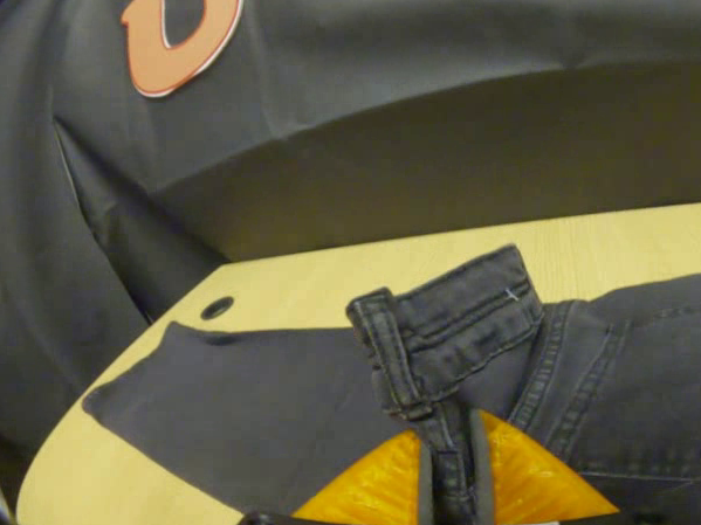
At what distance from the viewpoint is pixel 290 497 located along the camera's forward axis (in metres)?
0.188

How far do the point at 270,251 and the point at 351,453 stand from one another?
46.9 cm

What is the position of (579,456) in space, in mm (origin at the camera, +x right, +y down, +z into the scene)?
(85, 88, 110)

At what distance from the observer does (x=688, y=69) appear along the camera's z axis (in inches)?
8.90

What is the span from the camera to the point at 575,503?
6.5 centimetres

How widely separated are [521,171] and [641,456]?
0.368 m

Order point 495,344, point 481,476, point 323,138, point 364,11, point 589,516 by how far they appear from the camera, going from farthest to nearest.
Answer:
1. point 323,138
2. point 364,11
3. point 495,344
4. point 481,476
5. point 589,516

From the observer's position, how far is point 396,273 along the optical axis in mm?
421

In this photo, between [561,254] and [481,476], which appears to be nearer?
[481,476]

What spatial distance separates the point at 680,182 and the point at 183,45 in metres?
0.750

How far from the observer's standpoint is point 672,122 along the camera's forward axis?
27.1 cm

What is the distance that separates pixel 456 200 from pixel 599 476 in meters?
0.392

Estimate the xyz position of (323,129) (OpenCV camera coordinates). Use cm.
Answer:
(-4.1, -18.7, 44.9)

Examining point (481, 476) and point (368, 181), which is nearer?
point (481, 476)

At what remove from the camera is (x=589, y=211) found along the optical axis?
0.374m

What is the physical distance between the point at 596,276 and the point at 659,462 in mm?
228

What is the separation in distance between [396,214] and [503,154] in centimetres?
16.7

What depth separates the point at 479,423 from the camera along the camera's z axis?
116 millimetres

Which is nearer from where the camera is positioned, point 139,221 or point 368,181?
point 368,181

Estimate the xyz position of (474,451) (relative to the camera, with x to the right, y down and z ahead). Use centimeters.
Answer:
(3.7, 7.1, 10.4)

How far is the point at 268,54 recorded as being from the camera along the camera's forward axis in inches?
17.05

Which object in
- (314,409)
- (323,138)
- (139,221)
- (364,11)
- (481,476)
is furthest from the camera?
(139,221)

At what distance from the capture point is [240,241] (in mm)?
636
